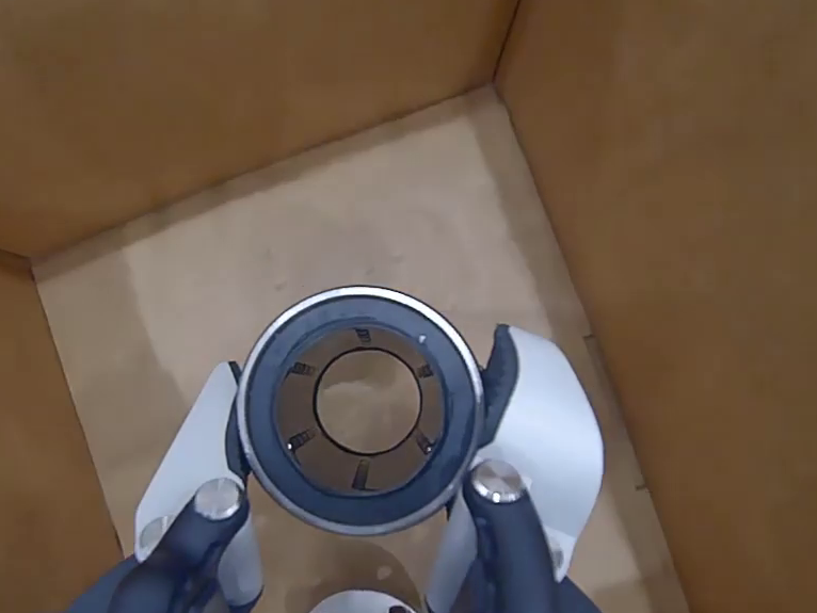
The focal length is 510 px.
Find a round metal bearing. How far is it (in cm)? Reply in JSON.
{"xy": [385, 472], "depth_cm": 10.9}
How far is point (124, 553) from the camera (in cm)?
22.9
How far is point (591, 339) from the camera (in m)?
0.199
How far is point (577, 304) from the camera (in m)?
0.200
